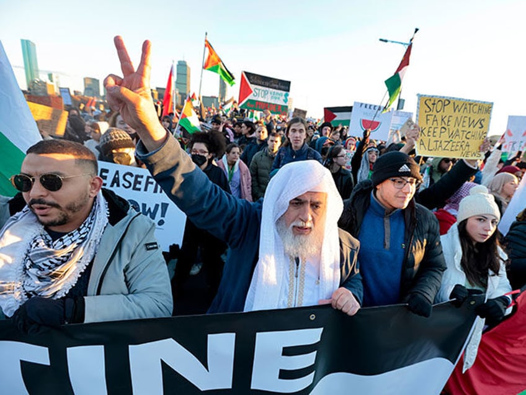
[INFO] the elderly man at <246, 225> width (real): 50.6 cm
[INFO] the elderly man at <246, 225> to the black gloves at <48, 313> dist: 52.7 cm
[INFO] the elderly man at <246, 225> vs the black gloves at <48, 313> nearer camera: the black gloves
